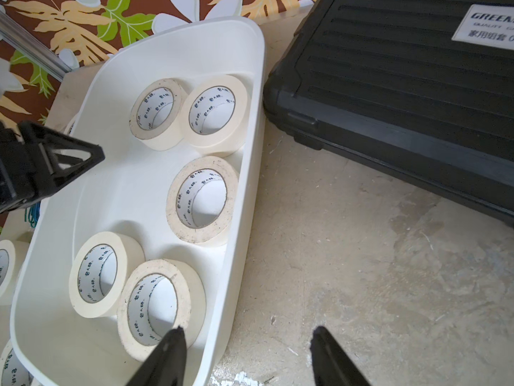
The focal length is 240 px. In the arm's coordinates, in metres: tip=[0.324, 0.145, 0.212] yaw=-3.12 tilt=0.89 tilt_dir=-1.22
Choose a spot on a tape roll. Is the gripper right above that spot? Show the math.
Tape roll: at (143, 330)
Going straight down, the gripper lands at: (312, 316)
Error right in the image ≈ -0.221 m
Error up in the image ≈ -0.020 m
Image right, in the arm's axes = (cos(yaw), sin(yaw)) = (cos(-3.12), sin(-3.12)) = (-1.000, -0.022)
Image up, in the arm's axes = (-sin(yaw), cos(yaw)) = (0.022, -1.000)
Move = error right × image right + error up × image up = -0.221 × (-1.000, -0.022) + (-0.020) × (0.022, -1.000) = (0.221, 0.025) m
Target = tip + move = (0.324, 0.145) + (0.221, 0.025) = (0.545, 0.170) m
Distance to move = √(0.221² + 0.025²) = 0.222 m
Lined up (within 0.02 m)? 0.222 ≥ 0.02, so no
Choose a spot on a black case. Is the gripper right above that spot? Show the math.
Black case: at (465, 118)
Going straight down, the gripper lands at: (312, 316)
Error right in the image ≈ 0.148 m
Error up in the image ≈ 0.149 m
Image right, in the arm's axes = (cos(yaw), sin(yaw)) = (cos(-3.12), sin(-3.12)) = (-1.000, -0.022)
Image up, in the arm's axes = (-sin(yaw), cos(yaw)) = (0.022, -1.000)
Move = error right × image right + error up × image up = 0.148 × (-1.000, -0.022) + 0.149 × (0.022, -1.000) = (-0.145, -0.152) m
Target = tip + move = (0.324, 0.145) + (-0.145, -0.152) = (0.179, -0.007) m
Distance to move = √((-0.145)² + (-0.152)²) = 0.210 m
Lined up (within 0.02 m)? 0.210 ≥ 0.02, so no
